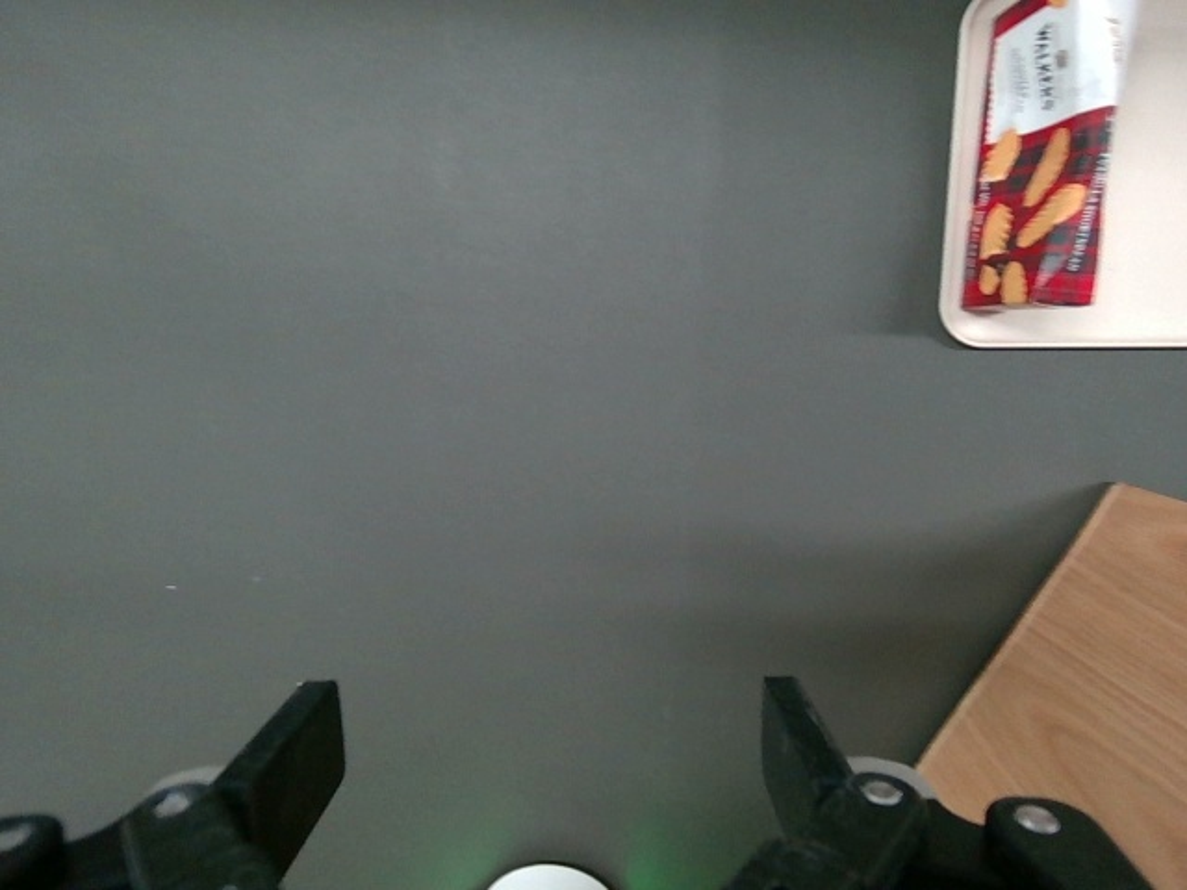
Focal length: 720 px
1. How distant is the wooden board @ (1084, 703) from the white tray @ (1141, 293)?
0.318 m.
